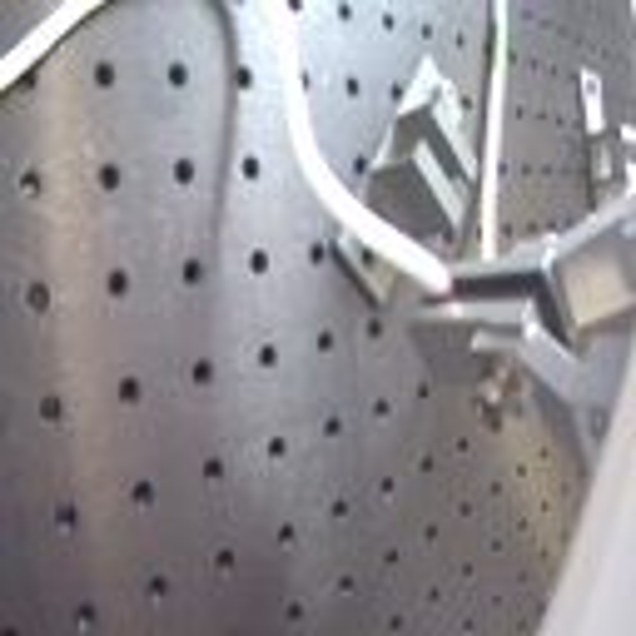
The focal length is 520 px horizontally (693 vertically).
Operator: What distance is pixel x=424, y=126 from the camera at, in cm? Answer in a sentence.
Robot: Along the camera's viewing axis, pixel x=424, y=126 is 19.9 cm out.
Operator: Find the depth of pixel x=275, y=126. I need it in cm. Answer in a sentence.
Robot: The camera sees pixel x=275, y=126 at a depth of 18.1 cm.
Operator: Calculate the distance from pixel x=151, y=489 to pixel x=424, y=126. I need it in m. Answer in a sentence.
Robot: The vector from pixel x=151, y=489 to pixel x=424, y=126 has a length of 0.142 m.
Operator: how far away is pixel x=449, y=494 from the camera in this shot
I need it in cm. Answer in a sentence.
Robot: The distance from the camera to pixel x=449, y=494 is 23.6 cm.
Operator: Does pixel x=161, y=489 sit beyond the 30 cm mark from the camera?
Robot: no
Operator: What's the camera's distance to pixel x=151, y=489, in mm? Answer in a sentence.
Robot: The camera sees pixel x=151, y=489 at a depth of 155 mm.
